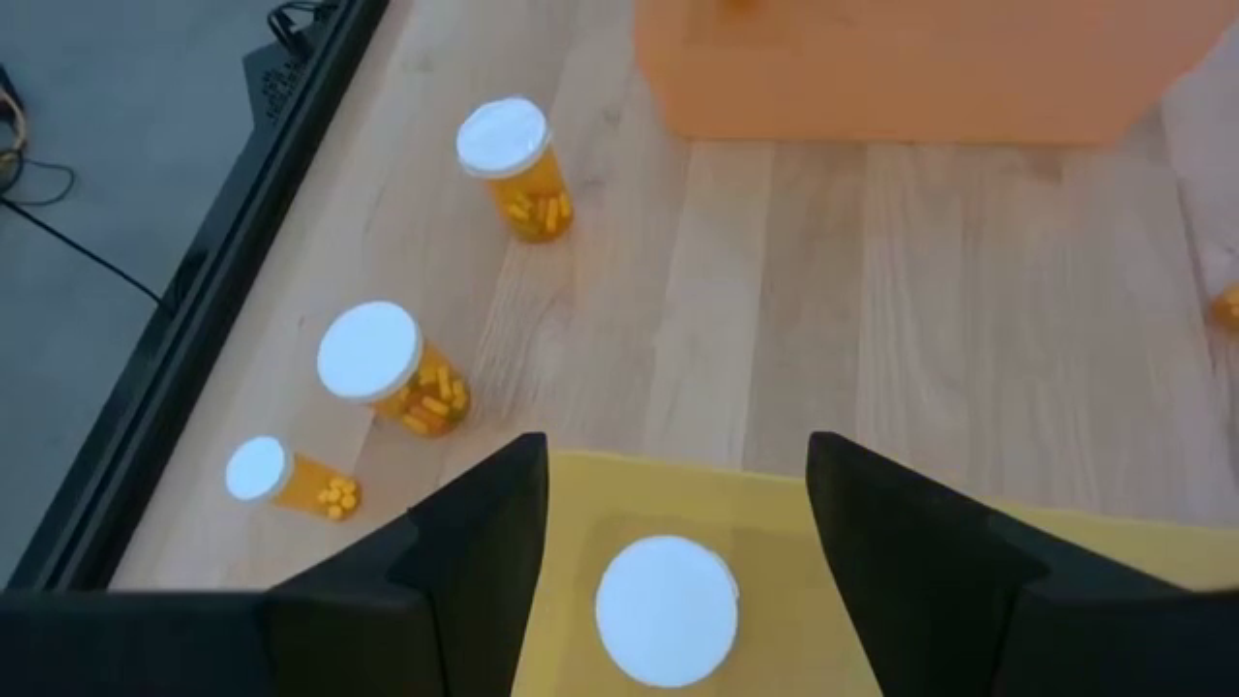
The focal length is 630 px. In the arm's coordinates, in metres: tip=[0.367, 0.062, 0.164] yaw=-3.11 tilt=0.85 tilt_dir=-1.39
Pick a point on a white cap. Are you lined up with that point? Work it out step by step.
White cap: pixel (664, 608)
Where the gripper would land if lowered straight down: (714, 565)
Gap right in the image: about -0.015 m
Gap up in the image: about -0.013 m
Image right, in the arm's axes = (cos(yaw), sin(yaw)) = (cos(-3.11), sin(-3.11)) = (-1.000, -0.032)
Image up, in the arm's axes = (-sin(yaw), cos(yaw)) = (0.032, -1.000)
Move = gap right * image right + gap up * image up = -0.015 * (-1.000, -0.032) + (-0.013) * (0.032, -1.000) = (0.015, 0.013) m
Goal = tip + move = (0.367, 0.062) + (0.015, 0.013) = (0.382, 0.075) m
Distance to move = sqrt(0.015^2 + 0.013^2) = 0.01985 m
Lined up (within 0.02 m)? 0.01985 < 0.02, so yes
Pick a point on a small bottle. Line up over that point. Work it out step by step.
Small bottle: pixel (384, 368)
Where the gripper would land if lowered straight down: (714, 565)
Gap right in the image: about -0.127 m
Gap up in the image: about 0.080 m
Image right, in the arm's axes = (cos(yaw), sin(yaw)) = (cos(-3.11), sin(-3.11)) = (-1.000, -0.032)
Image up, in the arm's axes = (-sin(yaw), cos(yaw)) = (0.032, -1.000)
Move = gap right * image right + gap up * image up = -0.127 * (-1.000, -0.032) + 0.080 * (0.032, -1.000) = (0.130, -0.076) m
Goal = tip + move = (0.367, 0.062) + (0.130, -0.076) = (0.497, -0.014) m
Distance to move = sqrt(0.130^2 + (-0.076)^2) = 0.151 m
Lined up already (within 0.02 m)? 0.151 >= 0.02, so no
